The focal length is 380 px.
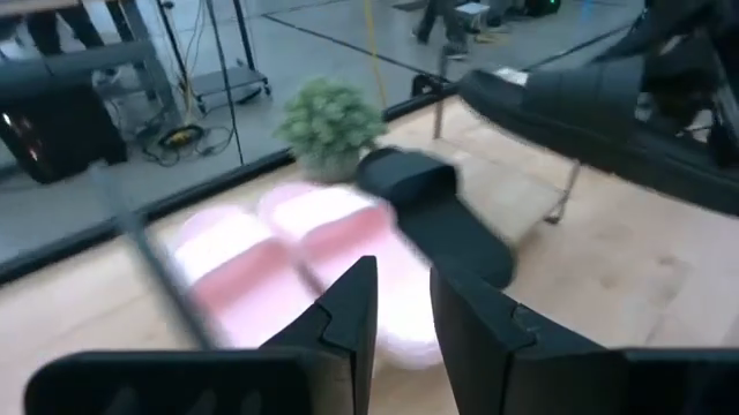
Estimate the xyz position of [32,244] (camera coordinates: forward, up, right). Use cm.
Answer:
(171.0, -15.9, -157.2)

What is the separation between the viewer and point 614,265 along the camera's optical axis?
414 millimetres

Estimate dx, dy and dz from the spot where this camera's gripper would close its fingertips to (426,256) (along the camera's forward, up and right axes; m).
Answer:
(0.227, -0.022, 0.038)

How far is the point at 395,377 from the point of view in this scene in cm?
32.4

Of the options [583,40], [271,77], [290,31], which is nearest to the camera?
[271,77]

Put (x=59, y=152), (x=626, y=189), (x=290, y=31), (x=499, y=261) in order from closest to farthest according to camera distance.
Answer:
1. (x=499, y=261)
2. (x=626, y=189)
3. (x=59, y=152)
4. (x=290, y=31)

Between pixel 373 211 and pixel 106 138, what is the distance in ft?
8.012

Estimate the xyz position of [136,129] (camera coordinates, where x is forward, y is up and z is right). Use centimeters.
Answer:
(239.5, 52.5, -152.4)

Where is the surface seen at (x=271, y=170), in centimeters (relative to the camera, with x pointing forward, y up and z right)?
(57.2, 6.2, -15.4)

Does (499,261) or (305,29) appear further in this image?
(305,29)

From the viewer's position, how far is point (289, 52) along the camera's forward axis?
12.266ft

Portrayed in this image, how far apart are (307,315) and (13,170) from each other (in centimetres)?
296.8

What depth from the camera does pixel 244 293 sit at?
0.977 ft

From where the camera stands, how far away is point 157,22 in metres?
2.437

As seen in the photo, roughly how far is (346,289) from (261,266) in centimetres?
23.9

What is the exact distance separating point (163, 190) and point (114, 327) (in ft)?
6.122

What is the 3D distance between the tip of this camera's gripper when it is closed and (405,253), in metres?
0.233

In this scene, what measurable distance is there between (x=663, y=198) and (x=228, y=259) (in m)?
0.548

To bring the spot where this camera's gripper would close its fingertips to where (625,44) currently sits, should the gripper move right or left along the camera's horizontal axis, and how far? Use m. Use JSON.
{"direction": "right", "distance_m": 0.169}

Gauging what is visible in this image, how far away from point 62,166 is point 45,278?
2.210m

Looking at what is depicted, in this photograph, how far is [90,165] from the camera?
2183 millimetres

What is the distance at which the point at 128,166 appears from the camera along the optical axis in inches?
86.92

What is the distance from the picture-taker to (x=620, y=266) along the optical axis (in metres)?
0.412

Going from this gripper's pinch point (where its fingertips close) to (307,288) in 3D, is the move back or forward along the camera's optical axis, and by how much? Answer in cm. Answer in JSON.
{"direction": "forward", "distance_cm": 20.5}

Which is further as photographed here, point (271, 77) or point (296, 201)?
point (271, 77)

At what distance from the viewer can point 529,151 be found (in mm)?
602

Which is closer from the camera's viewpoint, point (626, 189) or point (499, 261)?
point (499, 261)
